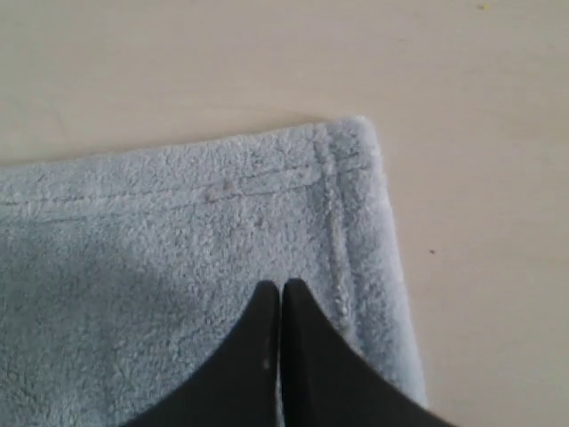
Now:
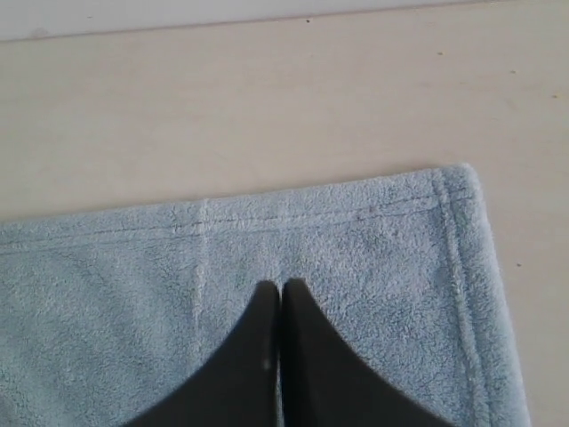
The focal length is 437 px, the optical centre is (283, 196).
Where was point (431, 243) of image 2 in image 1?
[309, 236]
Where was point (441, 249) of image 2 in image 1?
[322, 245]
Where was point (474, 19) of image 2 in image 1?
out of view
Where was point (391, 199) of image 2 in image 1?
[255, 170]
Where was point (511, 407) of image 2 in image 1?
out of view
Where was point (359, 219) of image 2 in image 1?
[208, 200]
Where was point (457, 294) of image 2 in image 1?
[343, 314]
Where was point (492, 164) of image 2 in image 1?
[401, 116]
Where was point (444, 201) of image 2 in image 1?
[330, 173]
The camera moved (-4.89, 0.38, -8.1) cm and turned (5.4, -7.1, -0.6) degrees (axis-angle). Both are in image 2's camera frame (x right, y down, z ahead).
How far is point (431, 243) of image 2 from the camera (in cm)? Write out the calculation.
In image 1: (309, 236)
Lens distortion: small
With the camera's turn undone = (309, 236) rotated by (-5.4, 7.1, 0.6) degrees = (364, 280)
Disparity in x = 364 - 431 = -67 px
Pixels from centre = 364 - 283 = 81 px
Depth = (focal length * move right - pixels from centre * move ahead) / disparity = (437 * (-4.89) - 81 * (-8.1)) / (-67) = (-2136.93 - (-656.1)) / (-67) = -1480.83 / (-67) = 22.1 cm
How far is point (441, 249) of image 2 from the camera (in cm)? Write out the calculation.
In image 1: (322, 245)
Lens distortion: small
With the camera's turn undone = (322, 245) rotated by (-5.4, 7.1, 0.6) degrees = (378, 289)
Disparity in x = 378 - 441 = -63 px
Pixels from centre = 378 - 283 = 95 px
Depth = (focal length * move right - pixels from centre * move ahead) / disparity = (437 * (-4.89) - 95 * (-8.1)) / (-63) = (-2136.93 - (-769.5)) / (-63) = -1367.43 / (-63) = 21.7 cm
